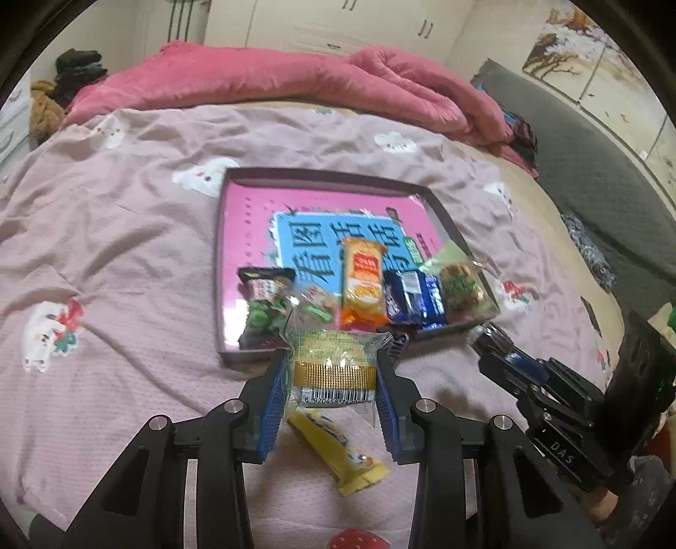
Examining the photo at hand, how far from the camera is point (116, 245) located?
0.631 ft

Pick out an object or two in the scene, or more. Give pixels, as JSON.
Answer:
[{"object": "clear-wrapped pastry", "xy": [332, 363]}, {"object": "tray", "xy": [222, 270]}, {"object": "bedspread", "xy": [106, 262]}]

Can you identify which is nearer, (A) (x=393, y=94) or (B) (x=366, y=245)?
(B) (x=366, y=245)

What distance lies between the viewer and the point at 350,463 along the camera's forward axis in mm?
152

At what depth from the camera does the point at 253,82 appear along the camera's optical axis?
1.507ft

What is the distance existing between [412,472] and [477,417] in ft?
0.30

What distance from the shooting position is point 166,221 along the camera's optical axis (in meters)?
0.23

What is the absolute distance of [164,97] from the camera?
362 millimetres

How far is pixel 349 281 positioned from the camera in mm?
231

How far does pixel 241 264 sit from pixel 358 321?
0.398 feet

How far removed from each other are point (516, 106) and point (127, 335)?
6.680 ft

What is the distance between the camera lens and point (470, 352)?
261 millimetres

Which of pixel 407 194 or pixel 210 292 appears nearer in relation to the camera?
pixel 210 292

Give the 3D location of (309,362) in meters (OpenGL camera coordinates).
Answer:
(-0.009, -0.029, -0.099)

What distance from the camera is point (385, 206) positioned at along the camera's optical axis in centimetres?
35.2

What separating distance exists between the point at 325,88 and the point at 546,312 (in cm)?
73.5

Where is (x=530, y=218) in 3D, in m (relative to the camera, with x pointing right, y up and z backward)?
(0.588, 0.211, -0.590)

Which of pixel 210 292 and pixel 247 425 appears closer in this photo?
pixel 247 425
